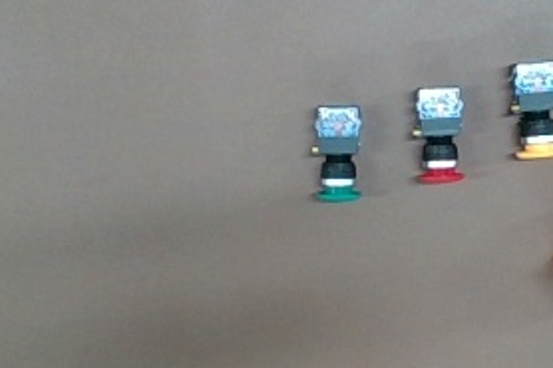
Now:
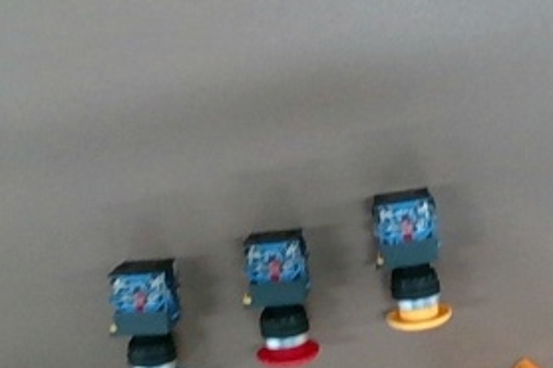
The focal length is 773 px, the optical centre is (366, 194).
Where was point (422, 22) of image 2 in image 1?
out of view
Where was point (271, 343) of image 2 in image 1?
[429, 165]
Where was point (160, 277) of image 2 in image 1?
[354, 111]
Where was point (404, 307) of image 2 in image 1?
[529, 141]
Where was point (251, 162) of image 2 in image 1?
[423, 35]
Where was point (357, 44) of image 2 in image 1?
out of view
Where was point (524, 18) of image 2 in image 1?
out of view
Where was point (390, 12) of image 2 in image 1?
out of view
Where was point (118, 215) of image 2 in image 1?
[322, 70]
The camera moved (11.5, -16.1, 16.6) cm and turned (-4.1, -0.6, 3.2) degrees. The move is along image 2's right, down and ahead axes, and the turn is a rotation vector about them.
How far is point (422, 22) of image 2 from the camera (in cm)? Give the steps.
In image 1: out of view, so can't triangulate
Estimated depth ≈ 44.3 cm
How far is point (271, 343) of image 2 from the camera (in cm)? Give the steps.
In image 1: (429, 165)
Lens distortion: small
With the camera's turn undone = (429, 165) rotated by (4.1, 0.6, -3.2) degrees = (434, 106)
Parallax in y = 106 − 343 = -237 px
Pixels from centre = 106 − 194 = -88 px
Depth = (focal length × move down − pixels from centre × move ahead) ÷ parallax = (773 × (-16.1) − (-88) × 16.6) ÷ (-237) = (-12445.3 − (-1460.8)) ÷ (-237) = -10984.5 ÷ (-237) = 46.3 cm
